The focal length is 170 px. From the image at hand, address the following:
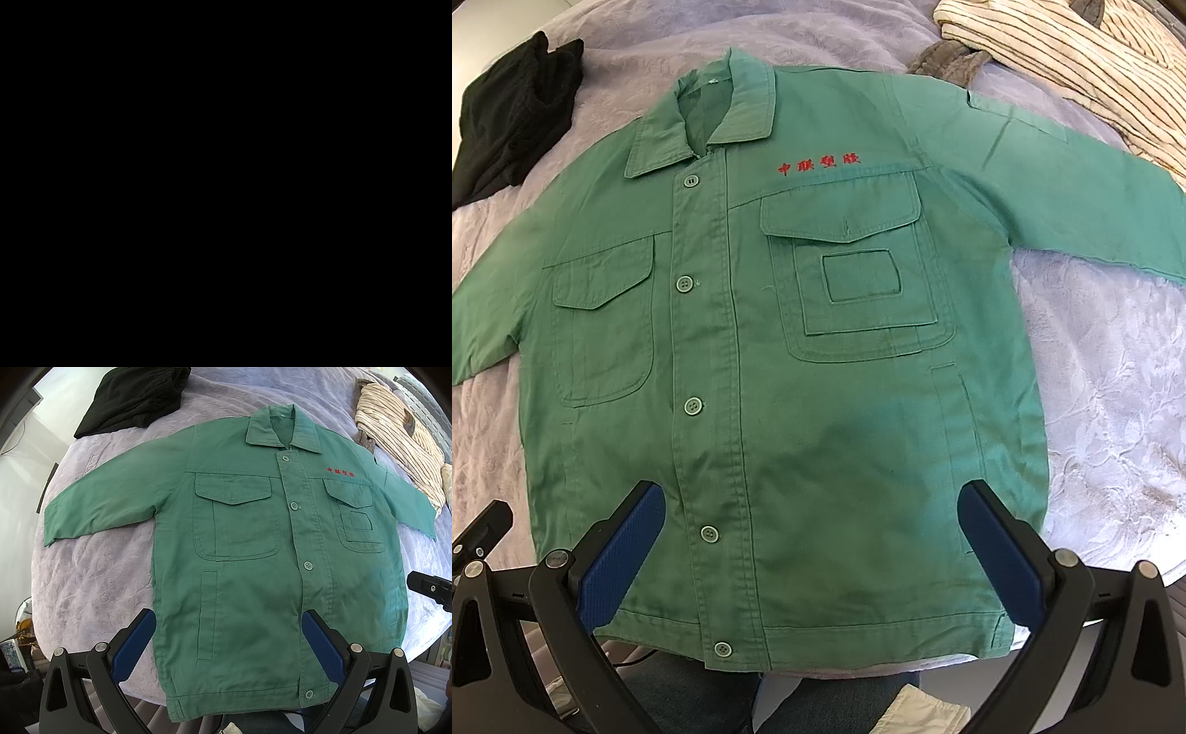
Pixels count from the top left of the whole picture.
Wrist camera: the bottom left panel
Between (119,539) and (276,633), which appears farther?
(119,539)

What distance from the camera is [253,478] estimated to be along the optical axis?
28.4 centimetres

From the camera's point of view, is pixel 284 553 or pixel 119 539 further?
pixel 119 539

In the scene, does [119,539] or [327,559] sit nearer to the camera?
[327,559]

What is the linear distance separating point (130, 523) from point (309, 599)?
1.110 ft

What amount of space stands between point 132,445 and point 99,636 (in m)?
0.474

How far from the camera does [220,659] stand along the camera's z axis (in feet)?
0.737

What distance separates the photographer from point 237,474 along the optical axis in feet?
0.949

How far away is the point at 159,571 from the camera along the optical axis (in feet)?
0.911

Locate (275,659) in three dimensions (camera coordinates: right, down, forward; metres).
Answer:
(0.074, 0.150, 0.221)

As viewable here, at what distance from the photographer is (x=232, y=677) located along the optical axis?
21.9 centimetres

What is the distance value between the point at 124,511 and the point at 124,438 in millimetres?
283

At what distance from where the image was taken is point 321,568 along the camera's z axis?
0.239 metres

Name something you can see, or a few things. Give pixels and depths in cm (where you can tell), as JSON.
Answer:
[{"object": "green work jacket", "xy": [248, 542], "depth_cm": 25.7}, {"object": "striped cream garment", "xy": [401, 443]}, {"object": "bed", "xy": [90, 581], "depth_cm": 29.4}, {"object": "black garment", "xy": [135, 398]}]

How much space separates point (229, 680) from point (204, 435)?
0.464 meters

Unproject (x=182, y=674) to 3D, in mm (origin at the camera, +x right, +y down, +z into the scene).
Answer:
(-69, 184, 230)

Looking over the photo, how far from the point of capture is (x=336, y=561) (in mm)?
241

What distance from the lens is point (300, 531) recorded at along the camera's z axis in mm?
254
